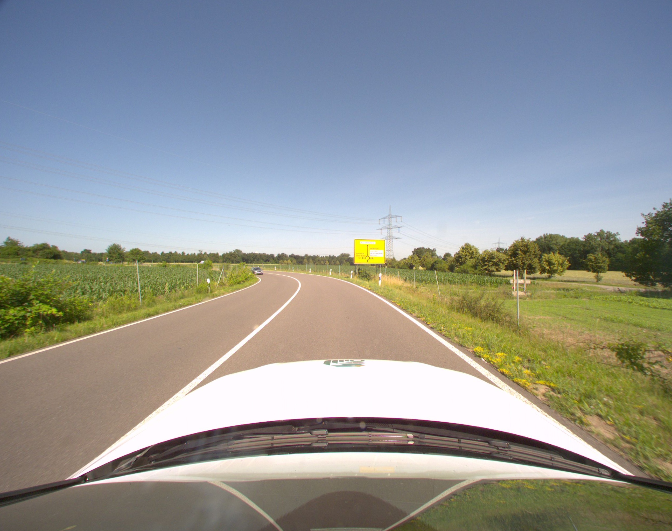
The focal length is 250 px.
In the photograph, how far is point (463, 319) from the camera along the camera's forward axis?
6946mm

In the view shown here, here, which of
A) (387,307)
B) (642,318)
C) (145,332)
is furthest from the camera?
(642,318)

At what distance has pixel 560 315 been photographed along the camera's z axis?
13775 mm

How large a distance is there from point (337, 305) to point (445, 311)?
12.7 ft

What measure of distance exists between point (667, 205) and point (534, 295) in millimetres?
12825

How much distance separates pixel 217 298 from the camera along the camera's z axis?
13750 millimetres

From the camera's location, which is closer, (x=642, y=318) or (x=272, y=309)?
(x=272, y=309)

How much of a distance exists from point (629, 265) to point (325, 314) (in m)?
31.1

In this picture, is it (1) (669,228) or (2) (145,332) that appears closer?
(2) (145,332)

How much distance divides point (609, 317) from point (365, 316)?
45.7 ft

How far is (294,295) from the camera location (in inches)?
537

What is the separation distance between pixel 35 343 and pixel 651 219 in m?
36.9

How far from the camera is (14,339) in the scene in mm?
5762

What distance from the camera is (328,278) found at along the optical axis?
28994 millimetres

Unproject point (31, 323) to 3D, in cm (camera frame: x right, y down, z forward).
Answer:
(-756, 144, 614)

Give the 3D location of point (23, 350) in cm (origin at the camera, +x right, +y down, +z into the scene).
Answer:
(-626, 168, 496)

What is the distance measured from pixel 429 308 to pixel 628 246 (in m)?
27.4

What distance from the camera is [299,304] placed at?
10337mm

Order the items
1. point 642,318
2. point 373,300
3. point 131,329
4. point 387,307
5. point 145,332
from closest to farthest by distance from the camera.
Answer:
1. point 145,332
2. point 131,329
3. point 387,307
4. point 373,300
5. point 642,318

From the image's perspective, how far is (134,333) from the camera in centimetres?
617

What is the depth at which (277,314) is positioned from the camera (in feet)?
26.7

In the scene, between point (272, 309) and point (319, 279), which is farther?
point (319, 279)

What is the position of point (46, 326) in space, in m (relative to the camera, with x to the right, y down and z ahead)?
(-7.62, 1.59, 6.51)
